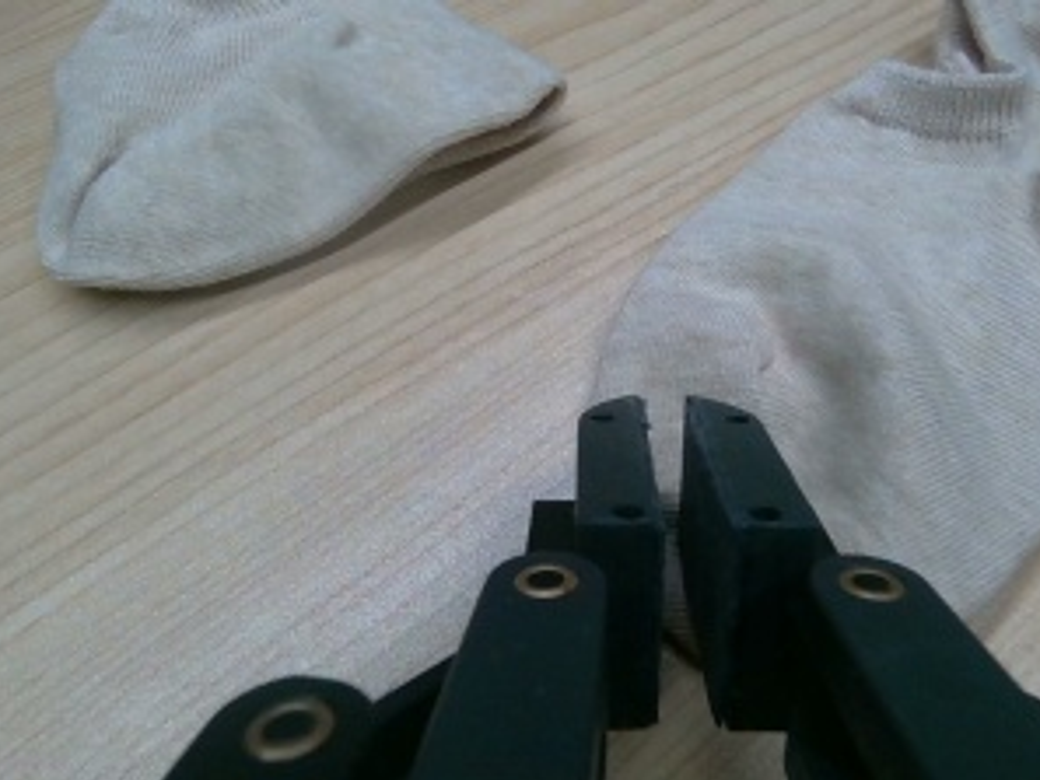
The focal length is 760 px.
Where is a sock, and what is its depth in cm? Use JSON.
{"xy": [257, 113], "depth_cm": 14.1}
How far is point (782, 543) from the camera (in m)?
0.07
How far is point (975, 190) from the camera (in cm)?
13.8
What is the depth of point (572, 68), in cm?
17.3
